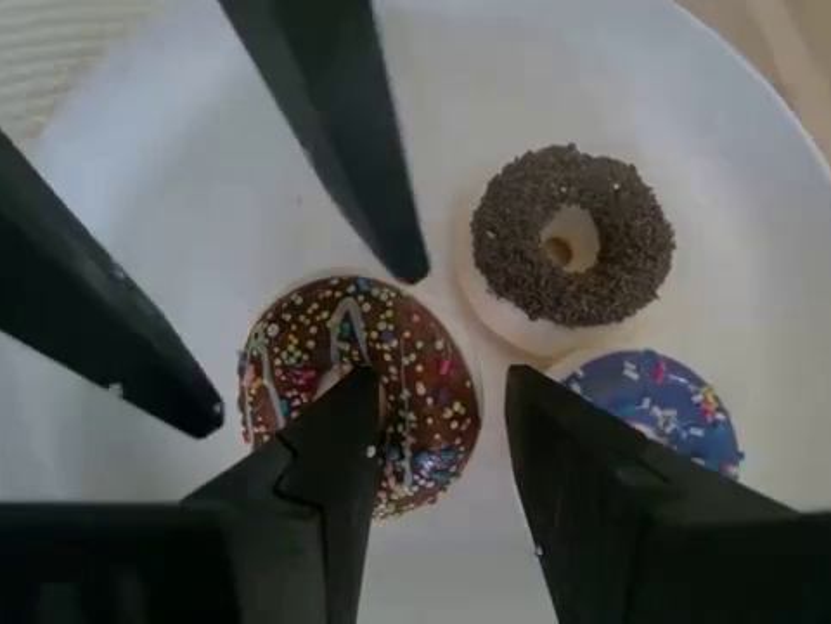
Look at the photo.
Q: What's the tiny chocolate donut at [556, 179]'s width (cm)?
A: Around 4.3 cm
Q: Range to the white plate (cm)?
A: Around 13.3 cm
